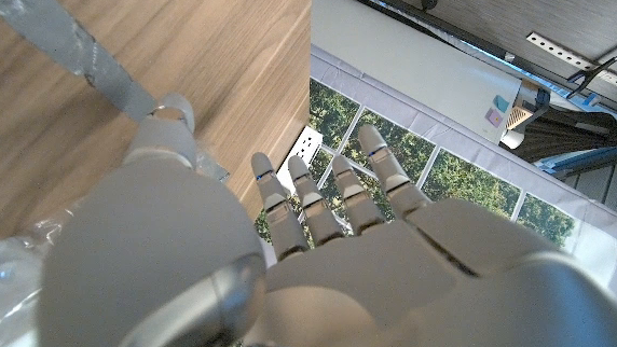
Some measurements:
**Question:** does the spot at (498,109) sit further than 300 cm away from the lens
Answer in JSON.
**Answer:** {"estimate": false}

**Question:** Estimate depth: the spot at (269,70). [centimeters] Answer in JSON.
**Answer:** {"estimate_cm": 27.7}

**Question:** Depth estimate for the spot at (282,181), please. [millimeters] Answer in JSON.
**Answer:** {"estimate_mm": 512}

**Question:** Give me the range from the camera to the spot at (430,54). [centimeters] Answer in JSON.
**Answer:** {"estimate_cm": 148.3}

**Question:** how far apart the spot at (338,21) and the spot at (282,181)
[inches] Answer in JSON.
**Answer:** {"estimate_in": 55.3}

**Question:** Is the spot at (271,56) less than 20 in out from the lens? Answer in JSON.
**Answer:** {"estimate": true}

